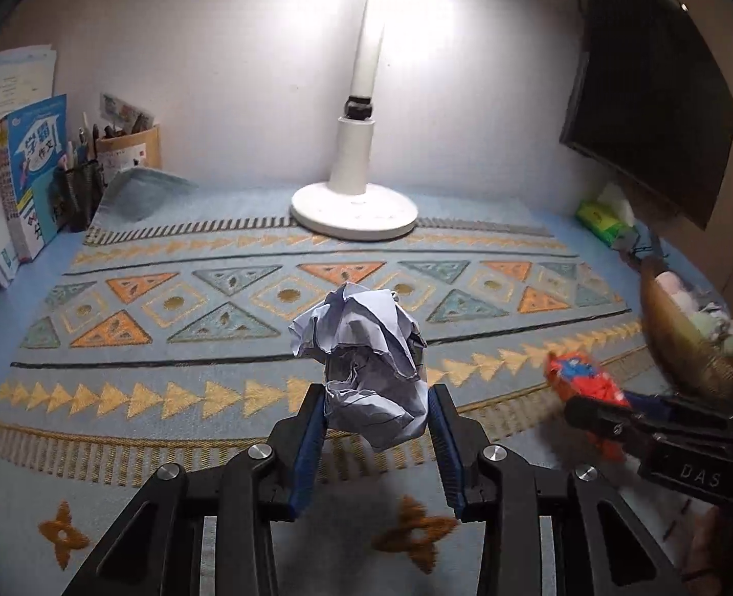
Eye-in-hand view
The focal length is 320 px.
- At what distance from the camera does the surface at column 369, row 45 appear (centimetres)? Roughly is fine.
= 28
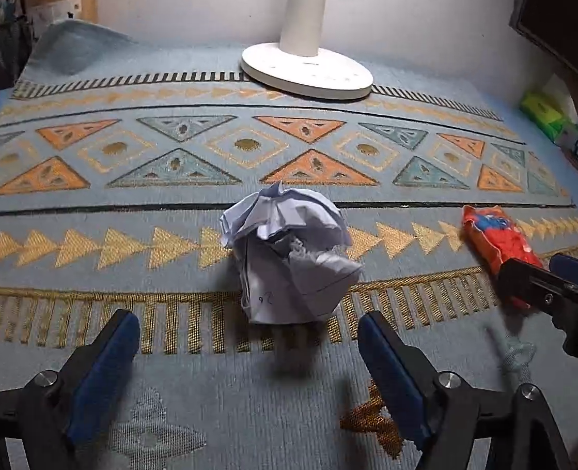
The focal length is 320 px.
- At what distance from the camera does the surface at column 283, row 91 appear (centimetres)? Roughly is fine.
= 30
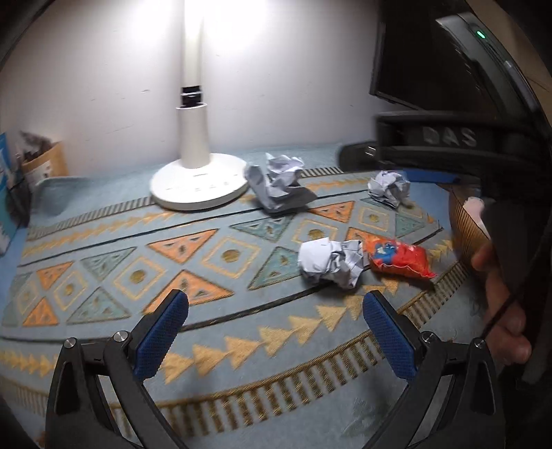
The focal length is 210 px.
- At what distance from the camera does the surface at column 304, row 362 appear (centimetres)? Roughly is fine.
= 13
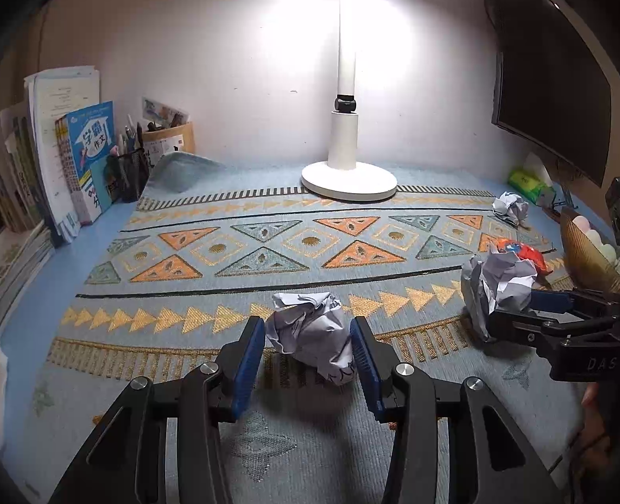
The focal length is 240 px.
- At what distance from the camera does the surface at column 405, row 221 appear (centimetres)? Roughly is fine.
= 30
